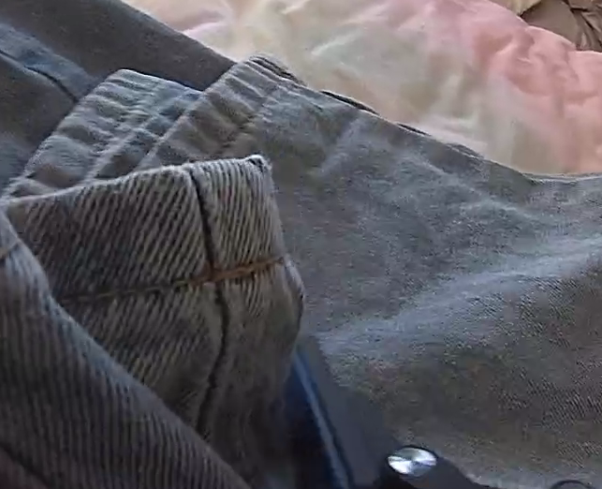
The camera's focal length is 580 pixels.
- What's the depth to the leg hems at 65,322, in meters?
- 0.072 m
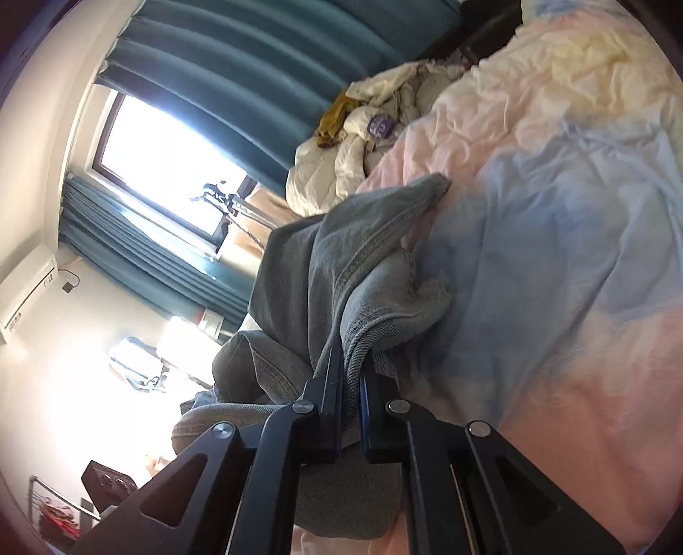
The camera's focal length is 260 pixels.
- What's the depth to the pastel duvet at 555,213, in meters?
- 0.169 m
